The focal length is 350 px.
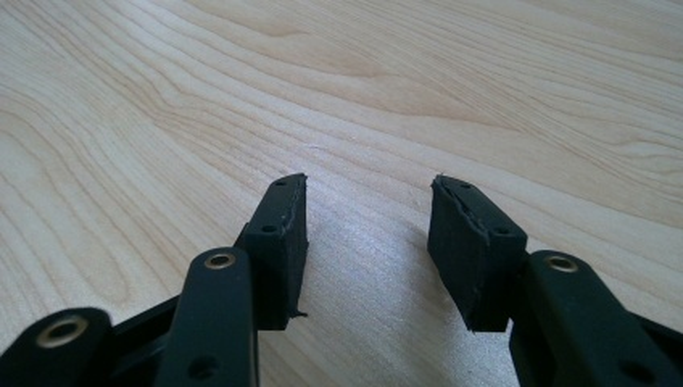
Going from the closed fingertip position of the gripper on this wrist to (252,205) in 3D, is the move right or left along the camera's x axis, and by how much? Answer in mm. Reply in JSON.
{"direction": "left", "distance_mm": 38}

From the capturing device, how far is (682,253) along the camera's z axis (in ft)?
0.36

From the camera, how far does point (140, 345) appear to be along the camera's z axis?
2.45 inches

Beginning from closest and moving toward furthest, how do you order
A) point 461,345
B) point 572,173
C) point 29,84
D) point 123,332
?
point 123,332 → point 461,345 → point 572,173 → point 29,84

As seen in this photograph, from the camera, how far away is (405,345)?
0.306 feet

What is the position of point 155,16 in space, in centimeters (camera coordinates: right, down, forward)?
(-9.6, -9.1, 18.0)

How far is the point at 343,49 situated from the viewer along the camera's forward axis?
0.17 meters

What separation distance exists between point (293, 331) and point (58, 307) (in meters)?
0.07

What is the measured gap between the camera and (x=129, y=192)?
0.392 ft

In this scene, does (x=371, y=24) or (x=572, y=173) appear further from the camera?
(x=371, y=24)

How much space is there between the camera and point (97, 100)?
14.4cm

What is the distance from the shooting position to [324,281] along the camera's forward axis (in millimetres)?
103

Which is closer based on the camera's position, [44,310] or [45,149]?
[44,310]

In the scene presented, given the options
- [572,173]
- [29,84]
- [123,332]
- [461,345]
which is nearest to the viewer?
[123,332]

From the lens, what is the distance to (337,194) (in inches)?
4.72

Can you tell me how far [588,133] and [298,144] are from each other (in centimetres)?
11.4

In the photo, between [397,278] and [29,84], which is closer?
[397,278]

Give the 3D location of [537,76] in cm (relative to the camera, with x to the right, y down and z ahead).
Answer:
(8.8, -5.2, 15.6)

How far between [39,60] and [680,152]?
27.1 centimetres

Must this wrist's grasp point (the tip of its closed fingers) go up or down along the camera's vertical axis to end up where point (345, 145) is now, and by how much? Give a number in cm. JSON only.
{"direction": "up", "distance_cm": 2.4}

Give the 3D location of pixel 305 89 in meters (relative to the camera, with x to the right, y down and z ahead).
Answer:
(-0.015, -0.044, 0.150)

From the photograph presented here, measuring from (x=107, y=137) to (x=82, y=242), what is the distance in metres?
0.04

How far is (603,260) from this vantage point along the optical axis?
107 millimetres

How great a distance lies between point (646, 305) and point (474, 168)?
6.3 centimetres

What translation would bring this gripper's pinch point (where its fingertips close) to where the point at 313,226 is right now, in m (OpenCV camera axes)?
(-0.018, 0.004, 0.001)

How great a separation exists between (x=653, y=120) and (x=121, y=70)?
22.7 cm

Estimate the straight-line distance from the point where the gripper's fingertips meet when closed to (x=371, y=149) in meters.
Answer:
0.03
